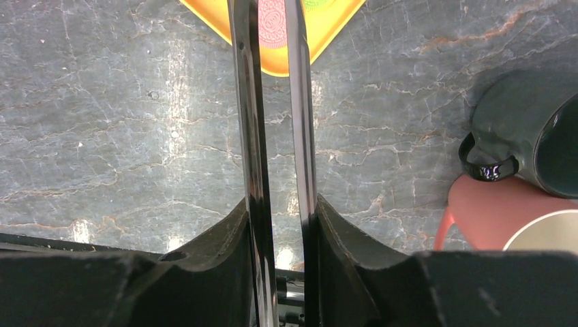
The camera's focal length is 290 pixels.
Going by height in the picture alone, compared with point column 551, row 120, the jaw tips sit lower.
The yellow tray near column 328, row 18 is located 175 millimeters from the end effector's fingertips.
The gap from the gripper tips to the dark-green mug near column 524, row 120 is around 196 millimeters.
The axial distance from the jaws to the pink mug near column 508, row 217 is 28 millimeters.
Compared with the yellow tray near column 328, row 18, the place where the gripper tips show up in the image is lower.
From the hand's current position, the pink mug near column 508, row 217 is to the right.
